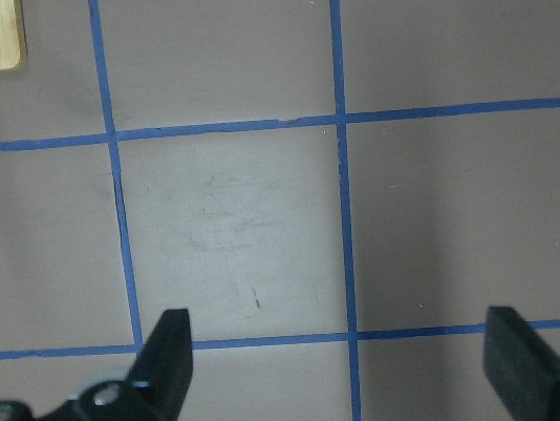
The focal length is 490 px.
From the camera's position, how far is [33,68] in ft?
1.682

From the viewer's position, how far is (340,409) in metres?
0.566

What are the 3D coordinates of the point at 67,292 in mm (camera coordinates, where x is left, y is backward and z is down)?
(236, -559, 91)

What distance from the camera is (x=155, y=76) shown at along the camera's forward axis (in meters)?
0.506

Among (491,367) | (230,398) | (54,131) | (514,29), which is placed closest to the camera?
(491,367)

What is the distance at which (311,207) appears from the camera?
0.522m

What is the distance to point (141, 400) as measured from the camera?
10.4 centimetres

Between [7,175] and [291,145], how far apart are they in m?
0.305

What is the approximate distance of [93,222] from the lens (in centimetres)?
54.1

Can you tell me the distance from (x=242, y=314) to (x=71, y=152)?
0.827ft

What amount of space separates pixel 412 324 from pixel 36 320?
42.2cm

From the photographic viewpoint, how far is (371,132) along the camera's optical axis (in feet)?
1.646

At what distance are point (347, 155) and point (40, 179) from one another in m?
0.328

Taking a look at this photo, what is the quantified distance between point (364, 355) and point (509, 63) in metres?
0.345

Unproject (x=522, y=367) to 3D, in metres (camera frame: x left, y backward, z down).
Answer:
(-0.059, -0.117, 0.038)

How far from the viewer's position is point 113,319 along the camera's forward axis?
562 millimetres

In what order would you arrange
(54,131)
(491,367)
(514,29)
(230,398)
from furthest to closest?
(230,398) > (54,131) > (514,29) > (491,367)

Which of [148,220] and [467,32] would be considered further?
[148,220]

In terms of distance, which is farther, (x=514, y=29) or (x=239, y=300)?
(x=239, y=300)

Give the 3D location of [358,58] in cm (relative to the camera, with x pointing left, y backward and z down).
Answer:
(-7.9, -48.8, -15.3)

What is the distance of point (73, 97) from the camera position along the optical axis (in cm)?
51.6

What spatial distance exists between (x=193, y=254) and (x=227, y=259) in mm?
37

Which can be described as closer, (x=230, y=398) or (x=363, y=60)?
(x=363, y=60)
